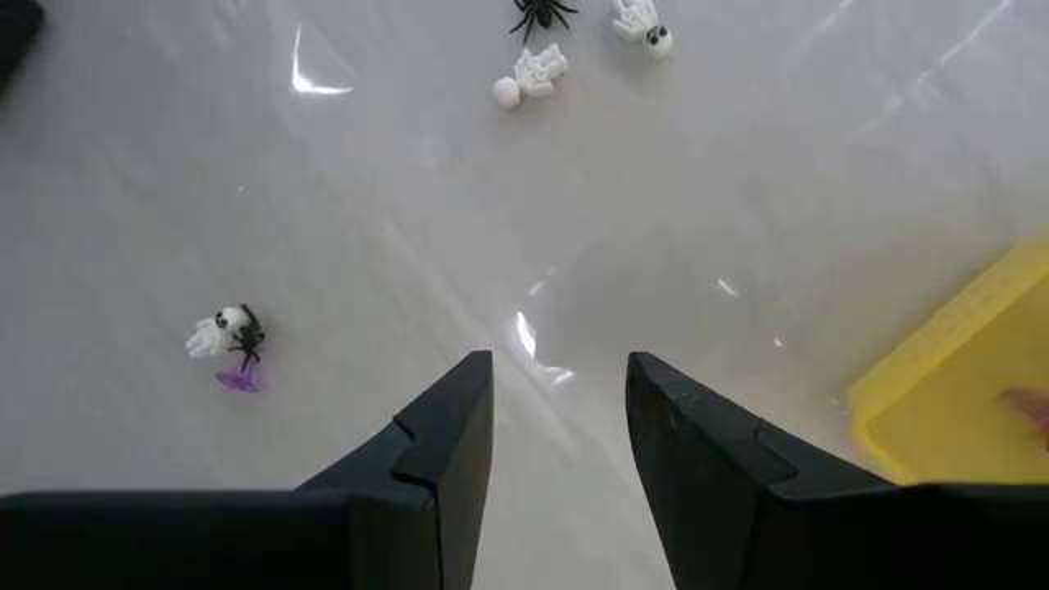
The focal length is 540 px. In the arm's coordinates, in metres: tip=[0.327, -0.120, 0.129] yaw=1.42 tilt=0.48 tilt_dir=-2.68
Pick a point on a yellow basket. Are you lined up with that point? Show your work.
Yellow basket: at (938, 431)
Spot straight below the gripper: (630, 344)
Error right in the picture ≈ 0.117 m
Error up in the picture ≈ -0.032 m
Picture right, in the arm's axes = (cos(yaw), sin(yaw)) = (cos(1.42), sin(1.42)) = (0.150, 0.989)
Picture up, in the arm's axes = (-sin(yaw), cos(yaw)) = (-0.989, 0.150)
Move = error right × picture right + error up × picture up = 0.117 × (0.150, 0.989) + (-0.032) × (-0.989, 0.150) = (0.049, 0.111) m
Goal = tip + move = (0.327, -0.120) + (0.049, 0.111) = (0.376, -0.009) m
Distance to move = √(0.049² + 0.111²) = 0.121 m
Lined up (within 0.02 m)? 0.121 ≥ 0.02, so no
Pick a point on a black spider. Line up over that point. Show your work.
Black spider: at (249, 336)
Spot straight below the gripper: (630, 344)
Error right in the picture ≈ -0.188 m
Error up in the picture ≈ 0.002 m
Picture right, in the arm's axes = (cos(yaw), sin(yaw)) = (cos(1.42), sin(1.42)) = (0.150, 0.989)
Picture up, in the arm's axes = (-sin(yaw), cos(yaw)) = (-0.989, 0.150)
Move = error right × picture right + error up × picture up = -0.188 × (0.150, 0.989) + 0.002 × (-0.989, 0.150) = (-0.030, -0.186) m
Goal = tip + move = (0.327, -0.120) + (-0.030, -0.186) = (0.297, -0.306) m
Distance to move = √((-0.030)² + (-0.186)²) = 0.188 m
Lined up to begin with (within 0.02 m)? 0.188 ≥ 0.02, so no
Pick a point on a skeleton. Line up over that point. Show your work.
Skeleton: at (640, 27)
Spot straight below the gripper: (630, 344)
Error right in the picture ≈ 0.006 m
Error up in the picture ≈ 0.132 m
Picture right, in the arm's axes = (cos(yaw), sin(yaw)) = (cos(1.42), sin(1.42)) = (0.150, 0.989)
Picture up, in the arm's axes = (-sin(yaw), cos(yaw)) = (-0.989, 0.150)
Move = error right × picture right + error up × picture up = 0.006 × (0.150, 0.989) + 0.132 × (-0.989, 0.150) = (-0.130, 0.026) m
Goal = tip + move = (0.327, -0.120) + (-0.130, 0.026) = (0.197, -0.094) m
Distance to move = √((-0.130)² + 0.026²) = 0.133 m
Lined up to begin with (within 0.02 m)? 0.133 ≥ 0.02, so no
